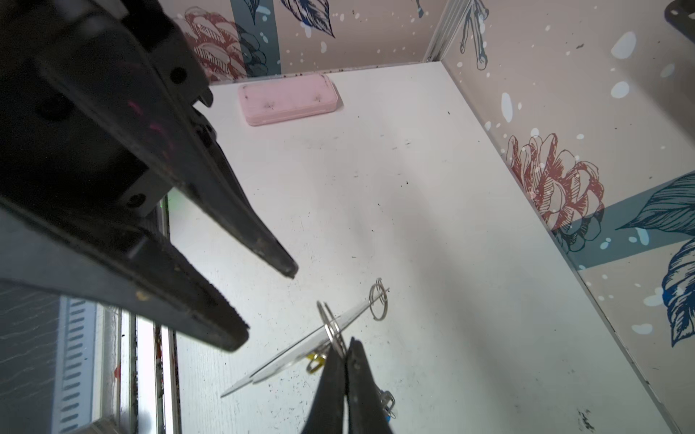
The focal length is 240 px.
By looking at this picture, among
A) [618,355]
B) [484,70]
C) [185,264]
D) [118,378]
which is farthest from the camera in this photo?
[484,70]

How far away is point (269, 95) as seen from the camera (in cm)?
51.6

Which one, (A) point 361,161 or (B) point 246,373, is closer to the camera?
(B) point 246,373

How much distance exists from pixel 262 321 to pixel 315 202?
208 mm

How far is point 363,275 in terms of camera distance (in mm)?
424

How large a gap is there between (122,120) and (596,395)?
0.66 m

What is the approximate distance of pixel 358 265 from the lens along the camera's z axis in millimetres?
429

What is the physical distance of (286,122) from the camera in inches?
20.83

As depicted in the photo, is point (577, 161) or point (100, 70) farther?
point (577, 161)

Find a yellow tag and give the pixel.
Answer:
(315,363)

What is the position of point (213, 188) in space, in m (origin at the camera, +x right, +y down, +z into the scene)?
(-0.038, -0.007, 0.070)

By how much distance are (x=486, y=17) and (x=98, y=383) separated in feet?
3.15

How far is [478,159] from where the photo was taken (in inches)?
22.46

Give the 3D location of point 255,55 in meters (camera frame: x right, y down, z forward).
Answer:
(-0.220, -0.354, 0.587)

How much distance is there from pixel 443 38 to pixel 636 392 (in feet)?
2.72

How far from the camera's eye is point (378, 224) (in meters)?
0.47

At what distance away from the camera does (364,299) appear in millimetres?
409

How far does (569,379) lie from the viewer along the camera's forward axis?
40.7 centimetres

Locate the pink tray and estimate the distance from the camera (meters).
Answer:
(289, 100), 0.520 meters
